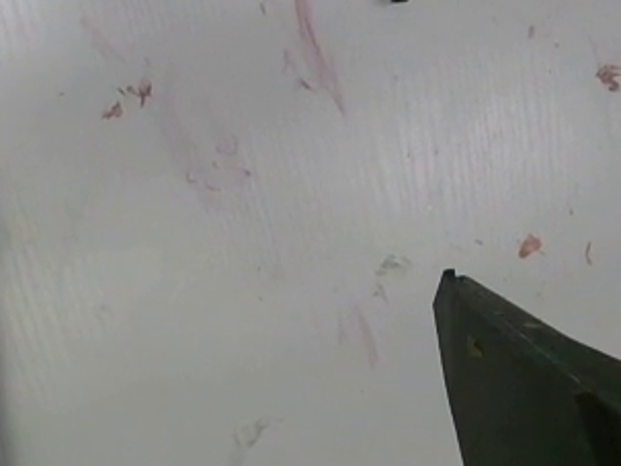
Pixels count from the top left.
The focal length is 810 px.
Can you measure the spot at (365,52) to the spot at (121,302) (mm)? 161
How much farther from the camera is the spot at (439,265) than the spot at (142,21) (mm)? 73
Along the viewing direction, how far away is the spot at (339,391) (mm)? 415
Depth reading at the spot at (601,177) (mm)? 419
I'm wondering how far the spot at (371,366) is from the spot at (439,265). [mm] 61
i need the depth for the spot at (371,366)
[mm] 416
